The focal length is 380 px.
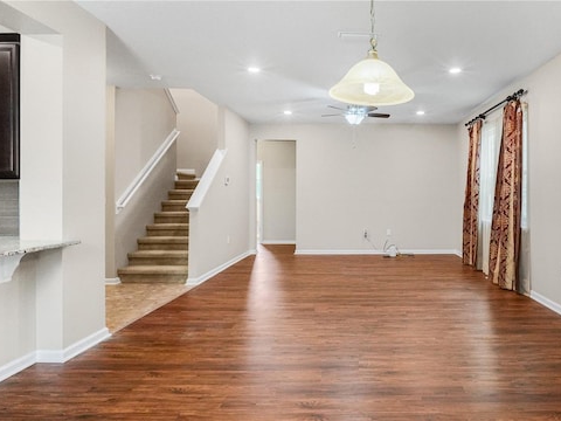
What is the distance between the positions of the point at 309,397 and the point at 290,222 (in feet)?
24.8

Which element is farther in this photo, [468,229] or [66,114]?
[468,229]

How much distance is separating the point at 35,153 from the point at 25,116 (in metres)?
0.27

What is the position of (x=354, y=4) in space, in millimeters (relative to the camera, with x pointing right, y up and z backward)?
(558, 1550, -2817)

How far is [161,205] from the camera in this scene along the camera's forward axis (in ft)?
21.7

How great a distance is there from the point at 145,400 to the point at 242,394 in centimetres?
56

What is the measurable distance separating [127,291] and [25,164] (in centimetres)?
254

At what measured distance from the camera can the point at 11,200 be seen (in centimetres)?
278

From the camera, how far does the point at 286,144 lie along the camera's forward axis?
9.74 m

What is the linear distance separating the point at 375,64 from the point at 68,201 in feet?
7.41

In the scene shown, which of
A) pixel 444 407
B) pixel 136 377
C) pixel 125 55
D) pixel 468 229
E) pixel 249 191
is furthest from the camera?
pixel 249 191

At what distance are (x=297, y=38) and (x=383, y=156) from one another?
187 inches

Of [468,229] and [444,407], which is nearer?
[444,407]

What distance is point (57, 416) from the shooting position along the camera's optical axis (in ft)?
6.70

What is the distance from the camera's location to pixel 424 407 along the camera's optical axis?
211cm

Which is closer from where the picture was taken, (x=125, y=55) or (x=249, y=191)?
(x=125, y=55)

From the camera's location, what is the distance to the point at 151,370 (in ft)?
8.51

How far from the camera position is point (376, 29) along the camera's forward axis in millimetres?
3234

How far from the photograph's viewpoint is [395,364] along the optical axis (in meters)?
2.66

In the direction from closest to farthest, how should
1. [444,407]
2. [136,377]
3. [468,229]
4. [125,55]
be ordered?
[444,407] < [136,377] < [125,55] < [468,229]

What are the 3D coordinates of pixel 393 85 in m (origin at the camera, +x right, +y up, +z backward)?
(0.57, 0.63, -1.89)

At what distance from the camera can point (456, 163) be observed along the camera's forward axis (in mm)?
7622

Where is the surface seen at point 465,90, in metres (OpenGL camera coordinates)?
(2.56, 1.65, -5.16)
